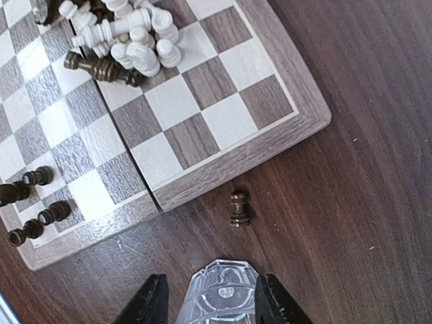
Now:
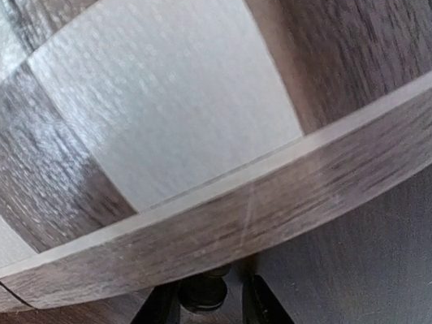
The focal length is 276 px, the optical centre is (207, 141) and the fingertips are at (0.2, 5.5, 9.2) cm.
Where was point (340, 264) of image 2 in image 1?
[297, 214]
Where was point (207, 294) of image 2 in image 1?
[238, 204]
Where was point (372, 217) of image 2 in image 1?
[303, 184]
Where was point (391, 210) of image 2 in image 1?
[313, 180]
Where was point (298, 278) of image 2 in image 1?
[276, 220]
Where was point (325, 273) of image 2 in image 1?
[291, 220]
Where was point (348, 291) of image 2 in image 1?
[308, 237]
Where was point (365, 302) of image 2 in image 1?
[322, 251]
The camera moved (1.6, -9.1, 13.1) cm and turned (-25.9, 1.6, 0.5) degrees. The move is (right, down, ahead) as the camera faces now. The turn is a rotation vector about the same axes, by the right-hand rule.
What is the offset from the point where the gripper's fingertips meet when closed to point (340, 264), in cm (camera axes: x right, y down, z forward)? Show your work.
Match in image 1: (297, 214)
Lens distortion: large, but it has little effect on this depth
Without the rotation = (297, 214) rotated by (25.9, -1.6, -0.5) degrees = (287, 86)
Disparity in y = 86 - 264 = -178 px
Pixels from centre = 86 - 141 = -55 px
Depth = (focal length * move down - pixels from centre * move ahead) / disparity = (276 * (-9.1) - (-55) * 13.1) / (-178) = (-2511.6 - (-720.5)) / (-178) = -1791.1 / (-178) = 10.1 cm
Right of the camera: about 5.7 cm
Down from the camera: about 5.3 cm
Offset = (right, down, depth) - fingertips = (5.7, 5.3, 10.1) - (0.2, 5.5, 9.2) = (5.5, -0.2, 0.9) cm
Between the fingers? no
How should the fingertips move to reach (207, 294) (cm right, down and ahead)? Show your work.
Match in image 1: (238, 204)
Lens distortion: large, but it has little effect on this depth
Without the rotation = (238, 204) rotated by (25.9, -1.6, -0.5) degrees = (230, 77)
Disparity in y = 77 - 294 = -217 px
Pixels from centre = 77 - 141 = -64 px
Depth = (focal length * move down - pixels from centre * move ahead) / disparity = (276 * (-9.1) - (-64) * 13.1) / (-217) = (-2511.6 - (-838.4)) / (-217) = -1673.2 / (-217) = 7.7 cm
Right of the camera: about 0.0 cm
Down from the camera: about 4.8 cm
Offset = (right, down, depth) - fingertips = (0.0, 4.8, 7.7) - (0.2, 5.5, 9.2) = (-0.2, -0.7, -1.5) cm
Between the fingers? maybe
